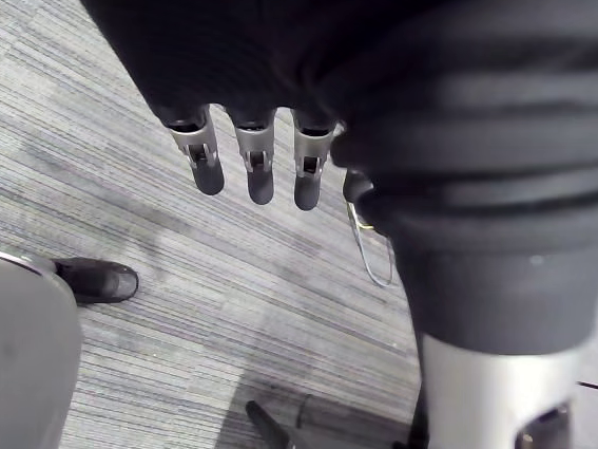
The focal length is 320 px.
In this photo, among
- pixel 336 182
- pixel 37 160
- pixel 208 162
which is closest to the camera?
pixel 208 162

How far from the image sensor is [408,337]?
31.04 inches

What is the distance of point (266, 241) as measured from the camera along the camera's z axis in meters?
0.65

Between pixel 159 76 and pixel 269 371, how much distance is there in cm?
63.6

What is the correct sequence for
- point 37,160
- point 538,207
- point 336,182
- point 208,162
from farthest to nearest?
point 336,182, point 37,160, point 208,162, point 538,207

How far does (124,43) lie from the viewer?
0.07 metres

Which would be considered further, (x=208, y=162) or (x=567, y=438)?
(x=208, y=162)

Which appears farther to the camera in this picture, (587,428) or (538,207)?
(587,428)

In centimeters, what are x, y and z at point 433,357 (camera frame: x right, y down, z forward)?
(2.9, 2.9, 6.8)

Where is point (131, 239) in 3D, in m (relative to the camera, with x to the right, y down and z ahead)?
(-0.289, 0.026, 0.541)

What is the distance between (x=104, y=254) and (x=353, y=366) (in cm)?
55.4

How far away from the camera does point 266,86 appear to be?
2.87 inches

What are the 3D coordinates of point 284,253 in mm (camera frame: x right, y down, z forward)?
(-32, 62, 666)

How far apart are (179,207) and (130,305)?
0.615 feet

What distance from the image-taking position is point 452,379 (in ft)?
0.21

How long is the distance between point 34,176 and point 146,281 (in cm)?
23.4

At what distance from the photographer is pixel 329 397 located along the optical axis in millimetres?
673

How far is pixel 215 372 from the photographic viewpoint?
573 millimetres

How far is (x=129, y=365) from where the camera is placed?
1.679ft

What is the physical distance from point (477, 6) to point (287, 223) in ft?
2.11

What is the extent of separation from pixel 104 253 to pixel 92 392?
217 mm

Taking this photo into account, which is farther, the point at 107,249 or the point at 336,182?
the point at 336,182

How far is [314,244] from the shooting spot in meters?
0.70
